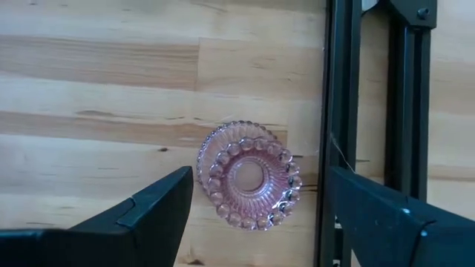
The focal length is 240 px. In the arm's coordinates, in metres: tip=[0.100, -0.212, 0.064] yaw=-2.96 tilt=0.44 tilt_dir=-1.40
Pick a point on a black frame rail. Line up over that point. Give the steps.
Black frame rail: at (413, 13)
Spot straight below the gripper: (254, 165)
Gap right in the picture ≈ 0.116 m
Gap up in the picture ≈ 0.113 m
Picture right, in the arm's axes = (cos(yaw), sin(yaw)) = (cos(-2.96), sin(-2.96)) = (-0.984, -0.181)
Picture up, in the arm's axes = (-sin(yaw), cos(yaw)) = (0.181, -0.984)
Move = gap right × picture right + gap up × picture up = 0.116 × (-0.984, -0.181) + 0.113 × (0.181, -0.984) = (-0.094, -0.132) m
Goal = tip + move = (0.100, -0.212) + (-0.094, -0.132) = (0.006, -0.344) m
Distance to move = √((-0.094)² + (-0.132)²) = 0.162 m
Lined up before the move (within 0.02 m)? 0.162 ≥ 0.02, so no
